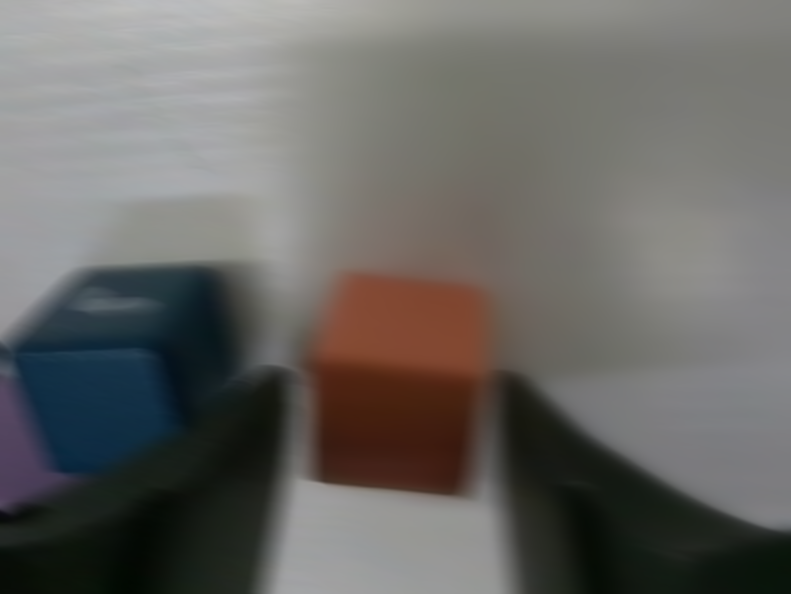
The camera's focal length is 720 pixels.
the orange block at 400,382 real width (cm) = 2.9
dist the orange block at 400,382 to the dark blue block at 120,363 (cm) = 4.8
